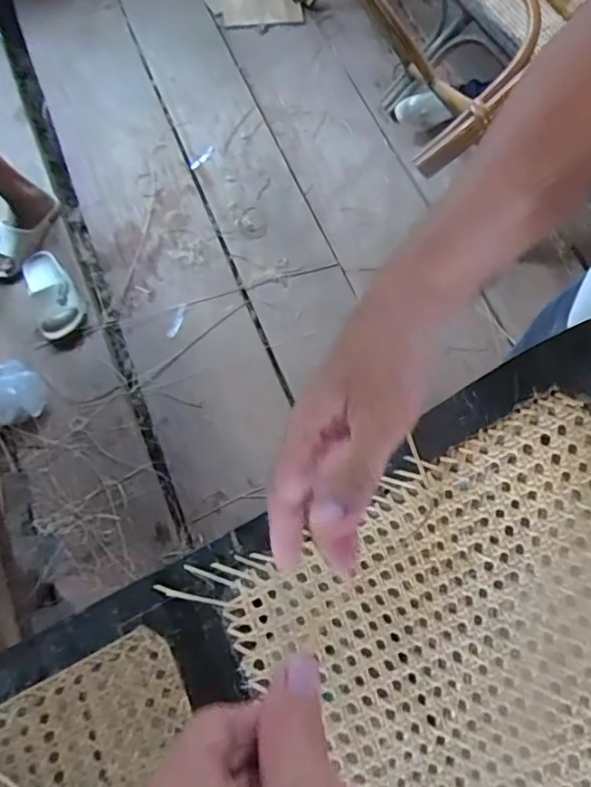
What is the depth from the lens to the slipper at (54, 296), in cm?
128.7
